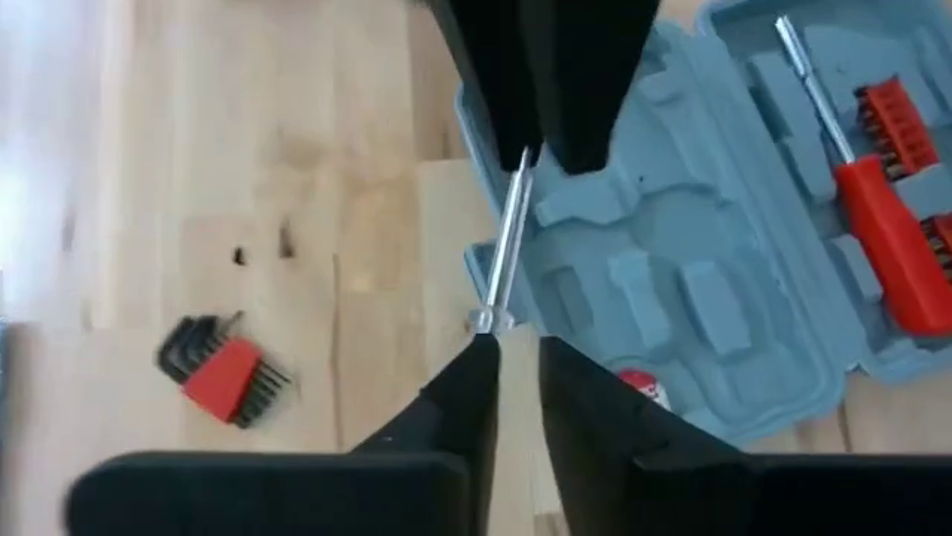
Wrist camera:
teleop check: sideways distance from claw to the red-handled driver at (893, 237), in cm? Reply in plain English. Measured sideways from the fingers, the position of the red-handled driver at (893, 237) is 18.7 centimeters right.
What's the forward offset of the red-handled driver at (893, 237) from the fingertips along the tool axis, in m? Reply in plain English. Measured along the approach axis, the fingertips are short of the red-handled driver at (893, 237) by 0.124 meters.
